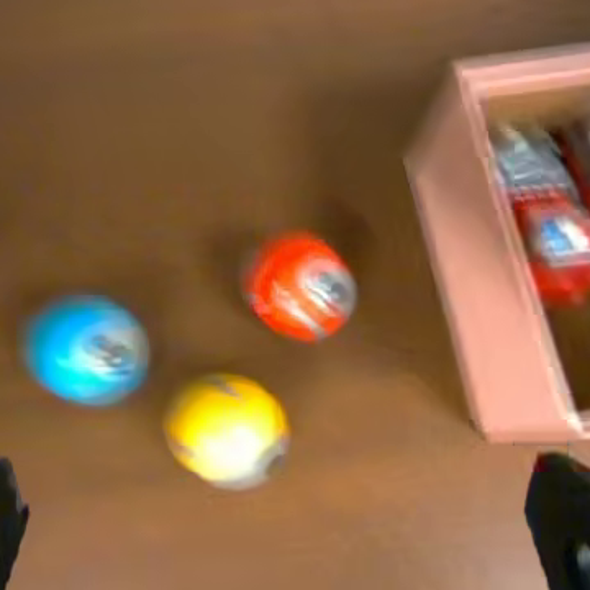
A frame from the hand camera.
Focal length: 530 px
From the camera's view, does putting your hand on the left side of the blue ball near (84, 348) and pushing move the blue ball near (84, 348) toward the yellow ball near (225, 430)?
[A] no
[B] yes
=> B
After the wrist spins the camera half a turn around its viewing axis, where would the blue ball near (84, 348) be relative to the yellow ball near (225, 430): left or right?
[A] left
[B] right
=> B
